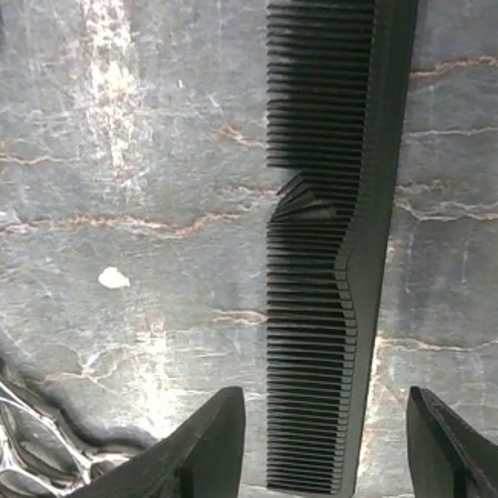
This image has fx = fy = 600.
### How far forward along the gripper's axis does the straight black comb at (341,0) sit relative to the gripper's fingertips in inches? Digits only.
1.3

